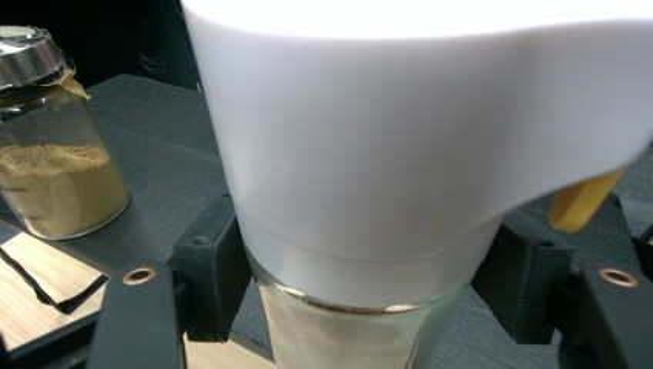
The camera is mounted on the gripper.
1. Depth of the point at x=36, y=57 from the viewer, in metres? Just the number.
0.15
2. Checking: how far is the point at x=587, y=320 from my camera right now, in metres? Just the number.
0.06
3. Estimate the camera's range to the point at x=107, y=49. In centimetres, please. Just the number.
135
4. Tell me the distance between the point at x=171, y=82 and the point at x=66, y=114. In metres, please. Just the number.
1.52
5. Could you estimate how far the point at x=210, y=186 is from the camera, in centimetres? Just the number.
23
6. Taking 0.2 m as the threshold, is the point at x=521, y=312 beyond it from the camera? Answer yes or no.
No.
